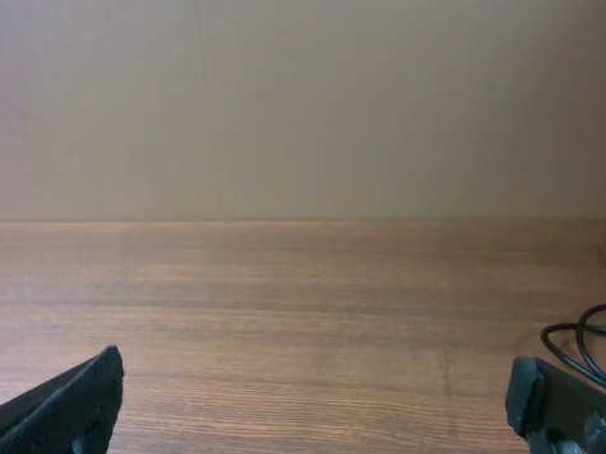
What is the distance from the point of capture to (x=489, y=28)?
501 millimetres

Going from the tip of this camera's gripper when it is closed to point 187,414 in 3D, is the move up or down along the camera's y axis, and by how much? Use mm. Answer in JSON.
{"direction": "down", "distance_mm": 111}

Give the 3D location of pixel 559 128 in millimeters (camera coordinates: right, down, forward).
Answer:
(351, -135, 538)

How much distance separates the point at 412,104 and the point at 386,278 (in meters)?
0.246

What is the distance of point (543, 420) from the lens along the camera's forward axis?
0.266ft

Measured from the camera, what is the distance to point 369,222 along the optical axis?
0.619 m

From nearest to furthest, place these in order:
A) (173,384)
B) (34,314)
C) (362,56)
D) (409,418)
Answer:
1. (409,418)
2. (173,384)
3. (34,314)
4. (362,56)

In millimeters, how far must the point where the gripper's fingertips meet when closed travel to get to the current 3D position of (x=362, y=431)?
232

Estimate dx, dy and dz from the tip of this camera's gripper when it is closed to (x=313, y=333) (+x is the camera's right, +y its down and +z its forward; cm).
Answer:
(0.7, 6.8, 30.1)

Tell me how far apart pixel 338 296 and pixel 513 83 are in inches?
14.34

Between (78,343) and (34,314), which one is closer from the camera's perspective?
(78,343)

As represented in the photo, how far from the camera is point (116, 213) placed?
2.246 feet

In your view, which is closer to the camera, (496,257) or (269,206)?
(496,257)

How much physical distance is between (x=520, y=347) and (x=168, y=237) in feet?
1.567

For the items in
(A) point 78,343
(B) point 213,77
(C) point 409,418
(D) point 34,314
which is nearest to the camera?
(C) point 409,418

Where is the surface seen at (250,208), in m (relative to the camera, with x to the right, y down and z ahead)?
(-0.081, -0.029, 0.650)

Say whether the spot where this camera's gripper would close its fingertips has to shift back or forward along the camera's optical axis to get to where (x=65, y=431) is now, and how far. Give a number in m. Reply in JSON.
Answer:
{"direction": "back", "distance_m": 0.019}

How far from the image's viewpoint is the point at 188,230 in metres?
0.636

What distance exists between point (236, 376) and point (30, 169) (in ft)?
1.778

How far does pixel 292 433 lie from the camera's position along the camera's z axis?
0.297m

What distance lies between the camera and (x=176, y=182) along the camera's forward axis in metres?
0.648

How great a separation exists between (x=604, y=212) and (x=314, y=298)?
46.1 centimetres

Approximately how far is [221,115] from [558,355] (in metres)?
0.501

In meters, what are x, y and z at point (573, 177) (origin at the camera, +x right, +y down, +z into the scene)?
(0.387, -0.071, 0.564)

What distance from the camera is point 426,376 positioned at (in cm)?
33.5

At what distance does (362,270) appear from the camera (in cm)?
49.4

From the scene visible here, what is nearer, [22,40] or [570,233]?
[570,233]
